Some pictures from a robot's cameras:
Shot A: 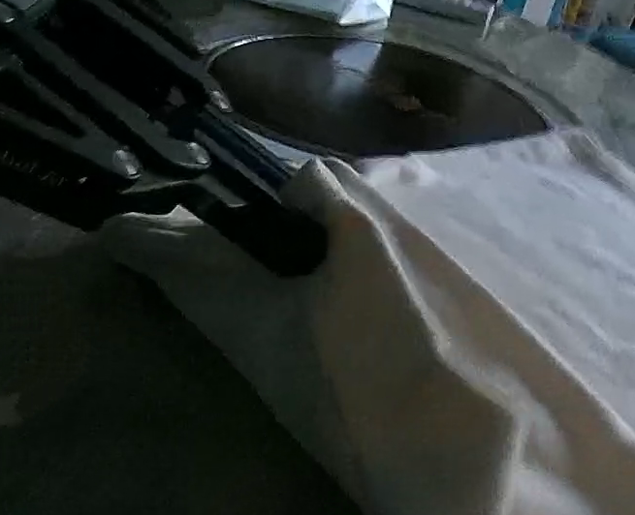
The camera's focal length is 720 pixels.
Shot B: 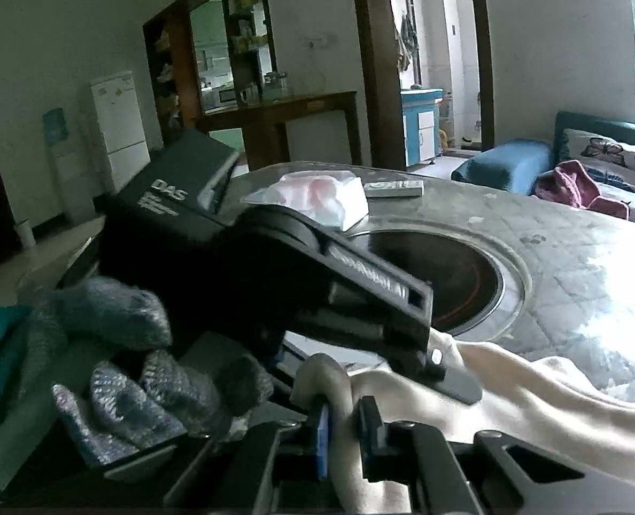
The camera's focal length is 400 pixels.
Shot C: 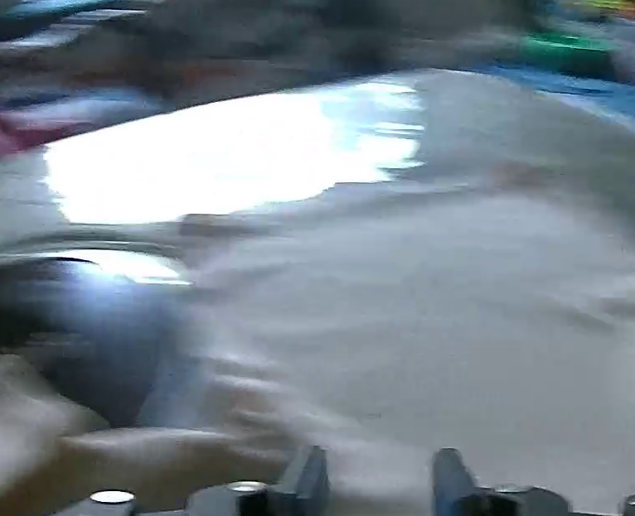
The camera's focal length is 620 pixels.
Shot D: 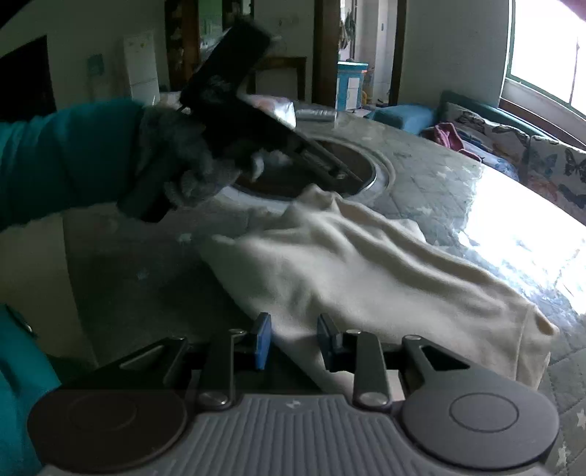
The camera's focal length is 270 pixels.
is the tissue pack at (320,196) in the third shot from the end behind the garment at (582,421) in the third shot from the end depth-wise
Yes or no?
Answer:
Yes.
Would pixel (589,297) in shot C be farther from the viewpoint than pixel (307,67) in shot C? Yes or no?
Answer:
No.
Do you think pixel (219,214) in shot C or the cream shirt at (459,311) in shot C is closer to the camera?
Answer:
The nearer to the camera, of pixel (219,214) in shot C and the cream shirt at (459,311) in shot C, is the cream shirt at (459,311) in shot C.
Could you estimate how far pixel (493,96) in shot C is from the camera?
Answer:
The image puts pixel (493,96) in shot C at a depth of 678 millimeters.
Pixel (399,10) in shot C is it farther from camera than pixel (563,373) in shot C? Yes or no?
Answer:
Yes.
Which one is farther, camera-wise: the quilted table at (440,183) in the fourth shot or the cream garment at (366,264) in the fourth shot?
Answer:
Of the quilted table at (440,183) in the fourth shot and the cream garment at (366,264) in the fourth shot, the more remote from the camera is the quilted table.
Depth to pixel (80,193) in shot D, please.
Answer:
Pixel (80,193) in shot D appears at a camera distance of 180 millimeters.
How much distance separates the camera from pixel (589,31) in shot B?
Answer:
Pixel (589,31) in shot B appears at a camera distance of 1348 millimeters.
